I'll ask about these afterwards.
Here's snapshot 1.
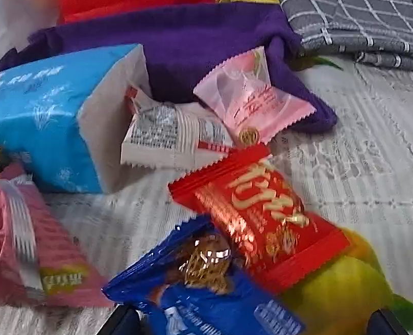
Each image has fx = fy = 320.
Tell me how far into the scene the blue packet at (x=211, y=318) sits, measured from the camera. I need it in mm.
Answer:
91 mm
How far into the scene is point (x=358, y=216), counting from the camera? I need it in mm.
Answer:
143 mm
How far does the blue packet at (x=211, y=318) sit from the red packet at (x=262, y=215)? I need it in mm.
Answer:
48 mm
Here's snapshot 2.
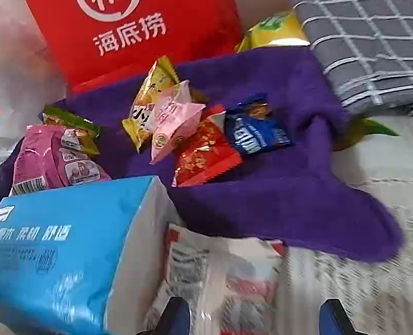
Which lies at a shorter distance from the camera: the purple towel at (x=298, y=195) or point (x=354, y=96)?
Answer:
The purple towel at (x=298, y=195)
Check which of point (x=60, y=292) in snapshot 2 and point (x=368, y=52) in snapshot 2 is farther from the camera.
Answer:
Point (x=368, y=52) in snapshot 2
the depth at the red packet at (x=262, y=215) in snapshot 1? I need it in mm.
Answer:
123 mm
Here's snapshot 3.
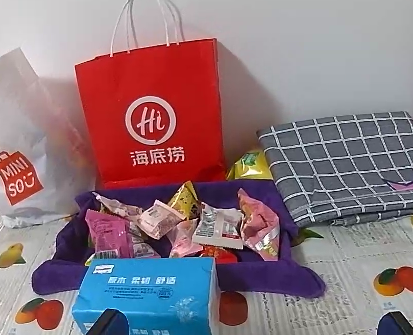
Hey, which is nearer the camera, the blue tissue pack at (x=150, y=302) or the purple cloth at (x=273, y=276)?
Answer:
The blue tissue pack
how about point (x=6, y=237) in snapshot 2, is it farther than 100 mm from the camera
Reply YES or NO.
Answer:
YES
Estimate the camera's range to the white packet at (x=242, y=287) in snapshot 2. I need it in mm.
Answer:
141 mm
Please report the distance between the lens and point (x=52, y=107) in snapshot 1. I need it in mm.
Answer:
146 mm
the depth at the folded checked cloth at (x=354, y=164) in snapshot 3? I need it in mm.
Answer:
531 mm
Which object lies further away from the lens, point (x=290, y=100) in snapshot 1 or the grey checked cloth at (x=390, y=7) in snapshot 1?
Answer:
The grey checked cloth at (x=390, y=7) in snapshot 1
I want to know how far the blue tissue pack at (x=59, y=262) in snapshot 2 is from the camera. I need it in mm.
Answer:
141 mm
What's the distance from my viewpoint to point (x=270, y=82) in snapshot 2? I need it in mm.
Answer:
304 mm
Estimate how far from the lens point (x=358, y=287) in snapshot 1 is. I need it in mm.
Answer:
114 mm
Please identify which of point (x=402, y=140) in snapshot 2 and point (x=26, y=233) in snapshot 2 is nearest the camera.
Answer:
Point (x=26, y=233) in snapshot 2
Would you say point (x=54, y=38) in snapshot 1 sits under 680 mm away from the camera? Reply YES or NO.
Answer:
YES
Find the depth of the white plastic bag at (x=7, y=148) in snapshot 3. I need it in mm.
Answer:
479 mm
